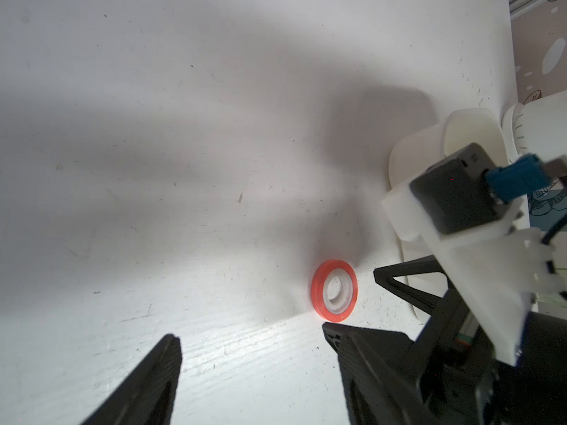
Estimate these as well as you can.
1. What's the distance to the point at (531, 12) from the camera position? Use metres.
about 0.598 m
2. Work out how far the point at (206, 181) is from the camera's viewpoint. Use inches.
about 6.9 in
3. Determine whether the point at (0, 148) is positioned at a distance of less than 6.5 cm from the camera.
no
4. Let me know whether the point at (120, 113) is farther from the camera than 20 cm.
no
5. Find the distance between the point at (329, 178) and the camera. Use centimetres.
about 24.6 cm
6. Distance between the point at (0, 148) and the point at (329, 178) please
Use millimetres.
about 238 mm
